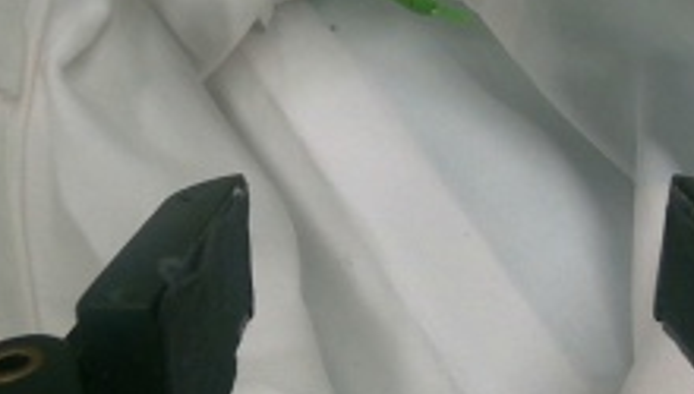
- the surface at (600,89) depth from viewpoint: 23 cm.
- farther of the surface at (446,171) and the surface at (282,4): The surface at (282,4).
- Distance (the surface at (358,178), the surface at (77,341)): 18 cm.
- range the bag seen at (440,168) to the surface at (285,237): 8 cm.
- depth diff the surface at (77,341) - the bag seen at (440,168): -18 cm.
